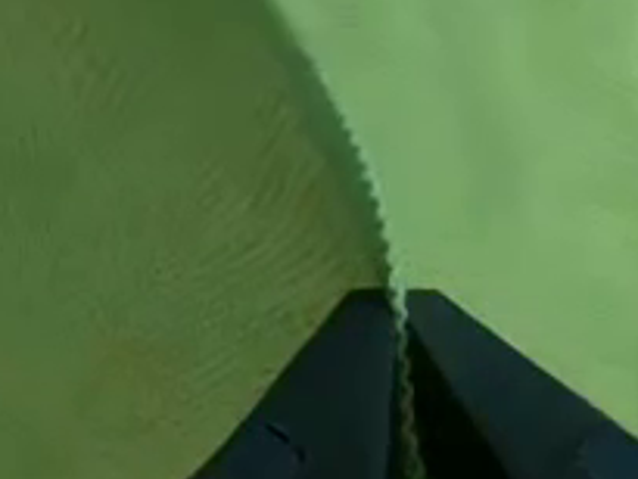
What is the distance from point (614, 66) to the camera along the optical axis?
24.1 cm

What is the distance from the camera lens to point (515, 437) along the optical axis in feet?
0.24

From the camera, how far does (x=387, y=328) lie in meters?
0.10

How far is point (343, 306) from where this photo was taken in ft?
0.34

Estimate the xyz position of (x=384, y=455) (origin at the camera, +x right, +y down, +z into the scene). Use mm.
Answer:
(5, 15, 72)

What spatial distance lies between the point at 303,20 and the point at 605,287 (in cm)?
9.0

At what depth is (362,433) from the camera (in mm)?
74

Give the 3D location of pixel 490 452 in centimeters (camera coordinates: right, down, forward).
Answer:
(1.2, 1.5, 7.1)

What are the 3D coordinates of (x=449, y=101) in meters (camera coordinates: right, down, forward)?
(0.030, -0.032, 0.230)

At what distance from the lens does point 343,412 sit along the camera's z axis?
3.04 inches

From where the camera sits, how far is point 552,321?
0.22 meters

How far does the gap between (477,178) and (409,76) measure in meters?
0.03

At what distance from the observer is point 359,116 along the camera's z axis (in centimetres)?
22.3

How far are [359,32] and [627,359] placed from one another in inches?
3.68

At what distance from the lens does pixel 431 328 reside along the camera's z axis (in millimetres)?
96
